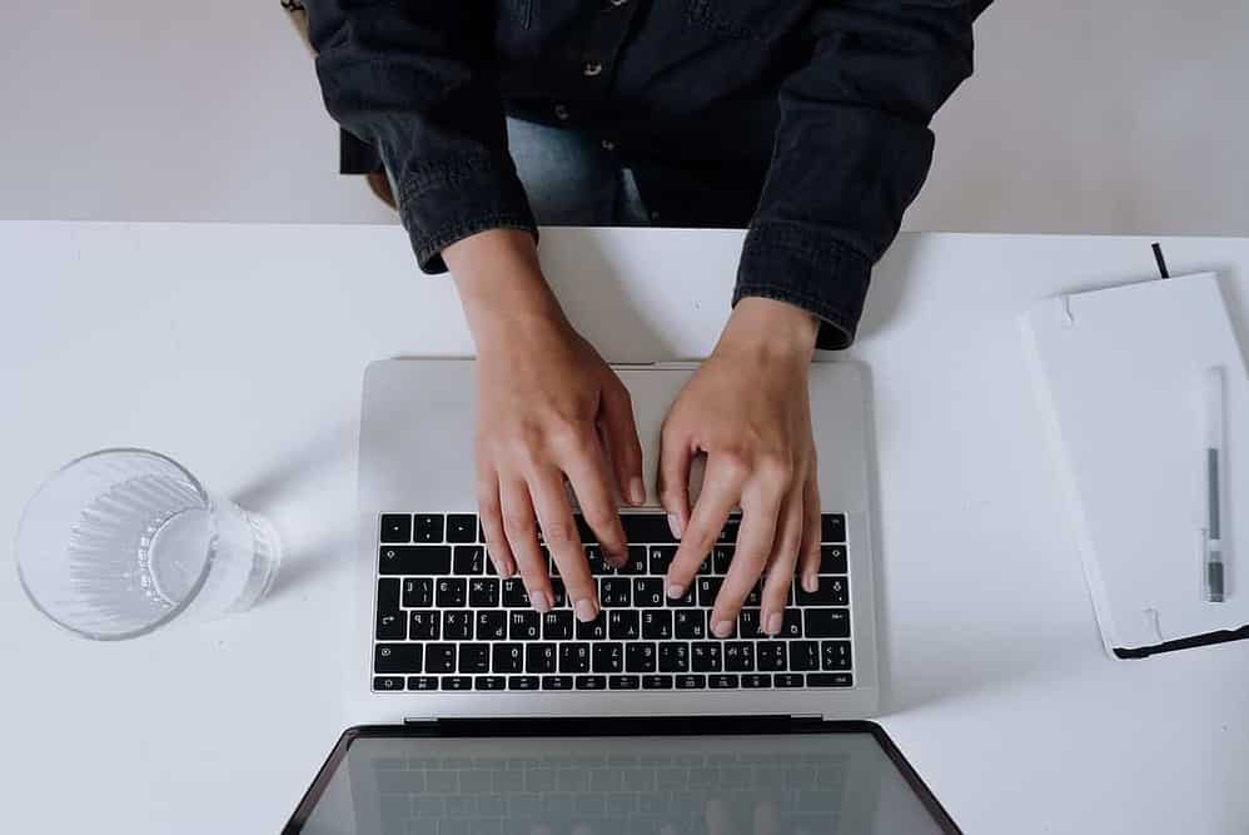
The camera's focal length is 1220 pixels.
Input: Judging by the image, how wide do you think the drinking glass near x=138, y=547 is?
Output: about 105 mm
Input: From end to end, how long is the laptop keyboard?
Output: about 262 mm
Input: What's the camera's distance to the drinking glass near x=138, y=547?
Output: about 695 mm
